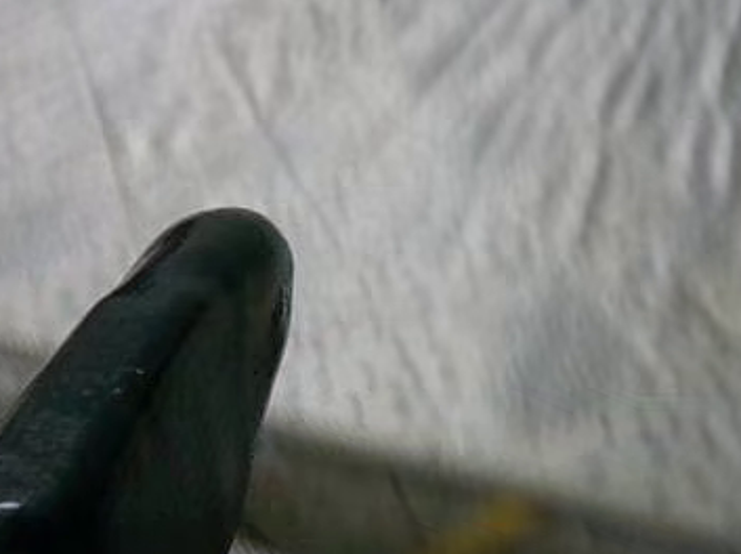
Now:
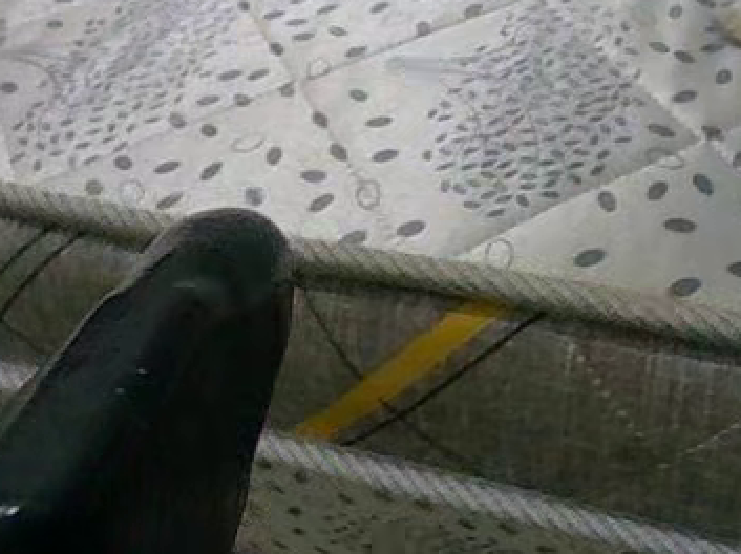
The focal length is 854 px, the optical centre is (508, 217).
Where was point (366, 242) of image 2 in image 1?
[440, 448]
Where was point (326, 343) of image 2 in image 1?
[407, 519]
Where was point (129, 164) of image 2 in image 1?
hidden
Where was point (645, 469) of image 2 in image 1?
out of view
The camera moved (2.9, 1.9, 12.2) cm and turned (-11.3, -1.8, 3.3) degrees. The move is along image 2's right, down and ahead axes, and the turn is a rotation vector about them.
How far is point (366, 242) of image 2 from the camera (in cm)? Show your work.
Match in image 1: (440, 448)
Lens distortion: small
Corrected for the turn = (440, 448) rotated by (11.3, 1.8, -3.3) degrees = (477, 277)
Disparity in x = 477 - 366 = 111 px
Pixels from centre = 477 - 508 = -31 px
Depth = (focal length * move right - pixels from centre * move ahead) / disparity = (854 * 2.9 - (-31) * 12.2) / 111 = (2476.6 - (-378.2)) / 111 = 2854.8 / 111 = 25.7 cm
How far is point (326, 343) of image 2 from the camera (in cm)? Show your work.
Match in image 1: (407, 519)
Lens distortion: small
Corrected for the turn = (407, 519) rotated by (11.3, 1.8, -3.3) degrees = (450, 343)
Disparity in x = 450 - 326 = 124 px
Pixels from centre = 450 - 508 = -58 px
Depth = (focal length * move right - pixels from centre * move ahead) / disparity = (854 * 2.9 - (-58) * 12.2) / 124 = (2476.6 - (-707.6)) / 124 = 3184.2 / 124 = 25.7 cm
